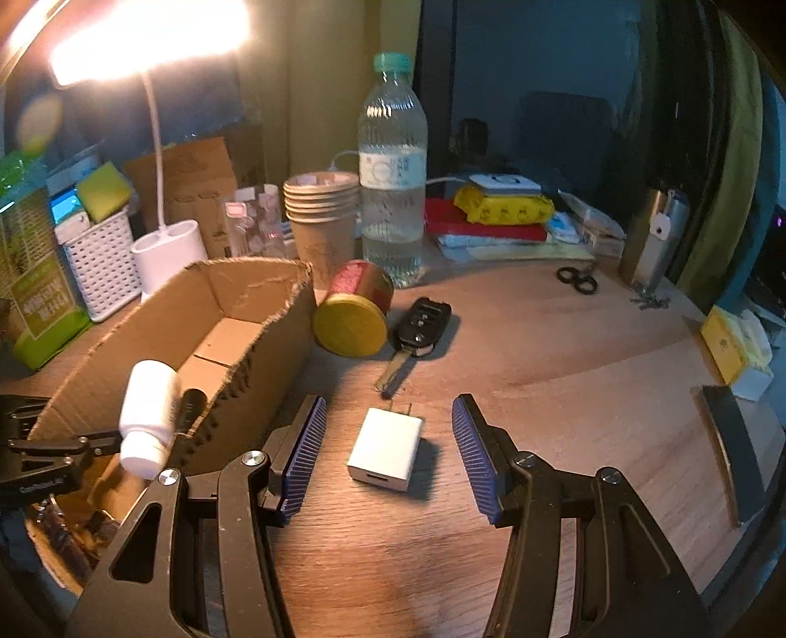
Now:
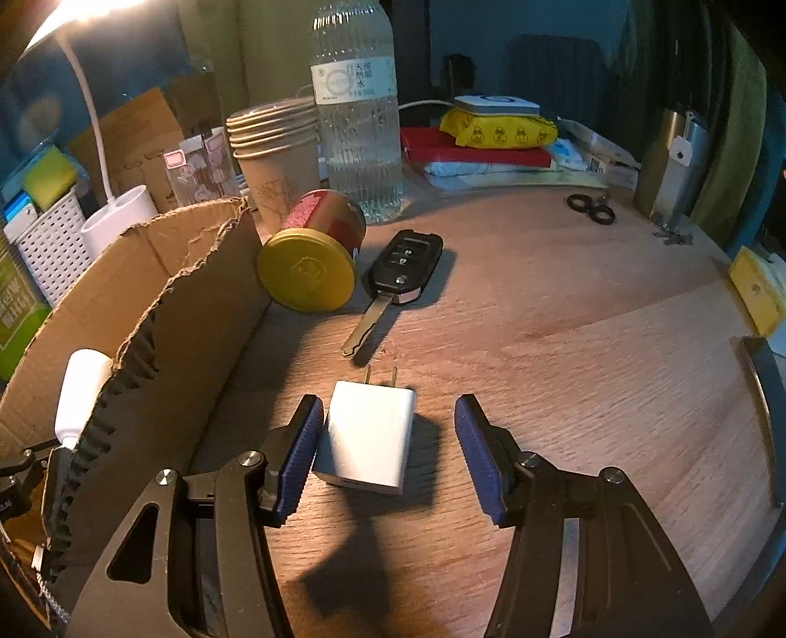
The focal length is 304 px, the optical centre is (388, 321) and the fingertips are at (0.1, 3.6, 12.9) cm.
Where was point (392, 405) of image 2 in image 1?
[406, 428]
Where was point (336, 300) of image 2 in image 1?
[369, 349]
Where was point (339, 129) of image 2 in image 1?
[378, 210]
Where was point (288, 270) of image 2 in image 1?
[336, 324]
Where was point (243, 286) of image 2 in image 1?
[300, 333]
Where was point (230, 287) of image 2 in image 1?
[296, 332]
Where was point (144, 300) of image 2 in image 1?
[199, 327]
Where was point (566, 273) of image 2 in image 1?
[547, 336]
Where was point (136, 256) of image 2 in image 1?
[195, 288]
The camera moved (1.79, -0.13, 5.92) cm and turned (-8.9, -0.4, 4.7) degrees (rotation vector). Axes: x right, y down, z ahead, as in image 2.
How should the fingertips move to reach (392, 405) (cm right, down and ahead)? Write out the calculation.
Match in image 1: (406, 428)
Lens distortion: too large to triangulate
Depth by eye ≈ 11.0 cm
Right of the camera = (x - centre x) · depth / focal length = (392 - 388) · 11.0 / 304 = 0.1 cm
Down from the camera = (y - centre y) · depth / focal length = (405 - 321) · 11.0 / 304 = 3.0 cm
From the fingertips = (right, down, depth) - fingertips = (0.1, 3.0, 11.0) - (0.1, 3.6, 12.9) = (0.0, -0.6, -1.9) cm
Would closing now pinch that exact spot? yes
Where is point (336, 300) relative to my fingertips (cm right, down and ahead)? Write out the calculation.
Match in image 1: (369, 349)
Lens distortion: small
Without the rotation = (369, 349) rotated by (8.9, 0.4, -4.7) degrees = (372, 303)
Parallax in x = 372 - 336 = 36 px
Pixels from centre = 372 - 388 = -16 px
Depth = (focal length · move right - pixels from centre · move ahead) / parallax = (304 · 1.79 - (-16) · 5.92) / 36 = (544.16 - (-94.72)) / 36 = 638.88 / 36 = 17.7 cm
Right of the camera = (x - centre x) · depth / focal length = (336 - 388) · 17.7 / 304 = -3.0 cm
Down from the camera = (y - centre y) · depth / focal length = (300 - 321) · 17.7 / 304 = -1.2 cm
From the fingertips = (right, down, depth) - fingertips = (-3.0, -1.2, 17.7) - (0.1, 3.6, 12.9) = (-3.1, -4.8, 4.8) cm
Would closing now pinch that exact spot? no
